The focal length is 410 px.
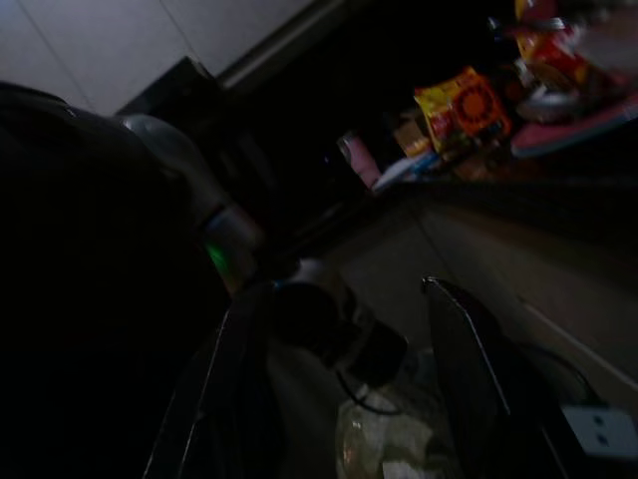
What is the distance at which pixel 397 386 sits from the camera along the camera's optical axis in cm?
36.4

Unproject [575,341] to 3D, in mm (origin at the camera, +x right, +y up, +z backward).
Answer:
(300, -139, -467)

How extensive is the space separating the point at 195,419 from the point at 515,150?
12.52 inches

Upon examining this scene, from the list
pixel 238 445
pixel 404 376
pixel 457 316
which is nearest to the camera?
pixel 238 445

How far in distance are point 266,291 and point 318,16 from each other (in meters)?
1.218

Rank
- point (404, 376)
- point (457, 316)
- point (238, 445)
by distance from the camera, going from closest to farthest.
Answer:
point (238, 445)
point (457, 316)
point (404, 376)

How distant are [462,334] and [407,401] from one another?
1.058ft

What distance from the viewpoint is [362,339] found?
34.2cm

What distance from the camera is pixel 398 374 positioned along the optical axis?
36.1 centimetres

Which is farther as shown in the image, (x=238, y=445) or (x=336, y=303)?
(x=336, y=303)

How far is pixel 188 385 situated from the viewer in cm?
7.3

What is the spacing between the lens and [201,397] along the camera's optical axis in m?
0.071

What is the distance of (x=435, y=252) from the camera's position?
1001mm

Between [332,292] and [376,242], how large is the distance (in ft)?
2.442

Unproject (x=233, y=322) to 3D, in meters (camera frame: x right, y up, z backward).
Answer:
(-0.019, -0.021, -0.088)

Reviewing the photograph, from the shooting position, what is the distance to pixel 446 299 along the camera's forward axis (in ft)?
0.324

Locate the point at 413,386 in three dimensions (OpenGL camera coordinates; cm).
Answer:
(8.5, -14.9, -36.7)

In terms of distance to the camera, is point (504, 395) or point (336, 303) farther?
point (336, 303)

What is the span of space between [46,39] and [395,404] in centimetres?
134.9

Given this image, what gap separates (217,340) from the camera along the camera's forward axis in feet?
0.272

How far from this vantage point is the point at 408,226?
1034 mm

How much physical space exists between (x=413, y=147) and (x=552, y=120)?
2.008 ft

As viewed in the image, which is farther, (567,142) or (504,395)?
(567,142)
